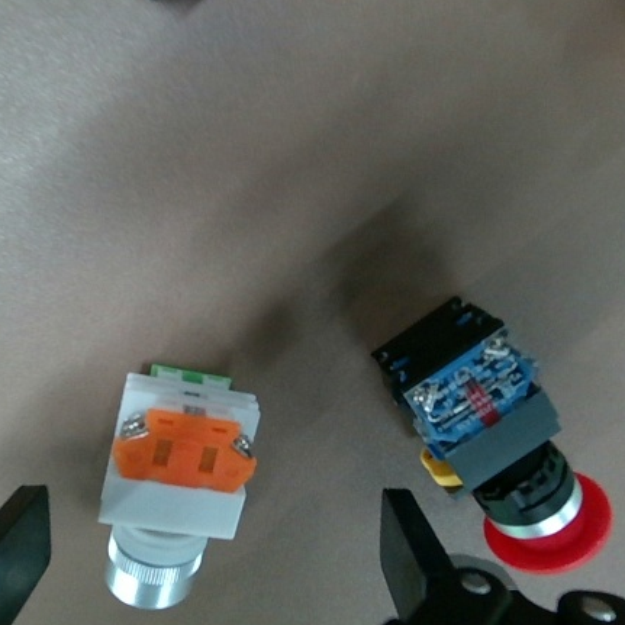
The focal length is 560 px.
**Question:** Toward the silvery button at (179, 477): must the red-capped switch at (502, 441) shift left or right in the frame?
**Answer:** Left.

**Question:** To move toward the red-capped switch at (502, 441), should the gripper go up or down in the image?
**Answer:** Up.

